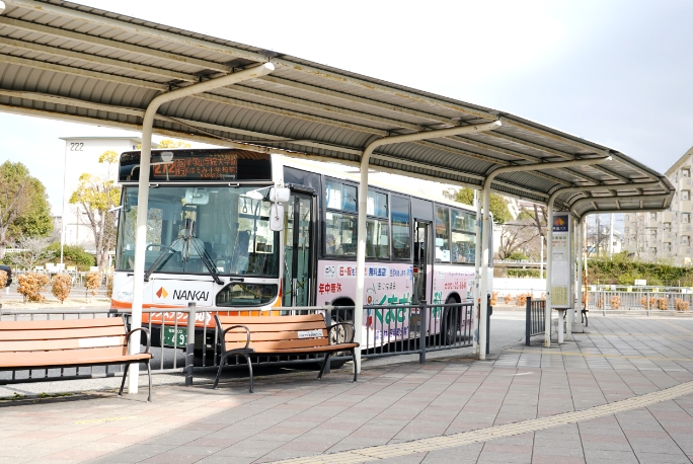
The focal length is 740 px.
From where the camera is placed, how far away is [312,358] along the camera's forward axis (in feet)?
35.0

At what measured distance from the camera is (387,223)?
45.6 feet

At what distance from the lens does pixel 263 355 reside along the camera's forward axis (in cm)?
905

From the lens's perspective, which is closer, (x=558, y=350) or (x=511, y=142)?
(x=511, y=142)

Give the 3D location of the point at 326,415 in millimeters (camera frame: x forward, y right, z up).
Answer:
(7199, -191, -1782)

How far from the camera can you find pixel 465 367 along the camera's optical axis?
11633mm

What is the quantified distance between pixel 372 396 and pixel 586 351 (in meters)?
7.57

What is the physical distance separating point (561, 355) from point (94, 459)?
10.2m

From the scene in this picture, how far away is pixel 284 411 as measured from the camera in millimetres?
7391

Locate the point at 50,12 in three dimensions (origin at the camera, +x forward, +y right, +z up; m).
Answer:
(5.65, -2.25, 1.67)

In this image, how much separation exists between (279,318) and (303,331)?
0.40m

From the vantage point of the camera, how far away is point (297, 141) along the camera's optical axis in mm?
9750

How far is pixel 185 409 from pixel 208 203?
389cm

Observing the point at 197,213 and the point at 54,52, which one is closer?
the point at 54,52

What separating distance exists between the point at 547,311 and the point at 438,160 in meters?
5.23

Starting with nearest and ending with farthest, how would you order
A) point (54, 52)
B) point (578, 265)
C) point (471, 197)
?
1. point (54, 52)
2. point (578, 265)
3. point (471, 197)

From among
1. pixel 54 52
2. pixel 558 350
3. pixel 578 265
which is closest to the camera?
pixel 54 52

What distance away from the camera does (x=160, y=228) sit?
1073cm

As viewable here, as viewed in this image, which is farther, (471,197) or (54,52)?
(471,197)

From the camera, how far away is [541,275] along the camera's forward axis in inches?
1828

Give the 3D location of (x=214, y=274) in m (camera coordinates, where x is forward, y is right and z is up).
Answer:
(10.39, -1.85, -0.59)

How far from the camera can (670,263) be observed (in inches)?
2144

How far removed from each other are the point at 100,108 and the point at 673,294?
93.3 feet
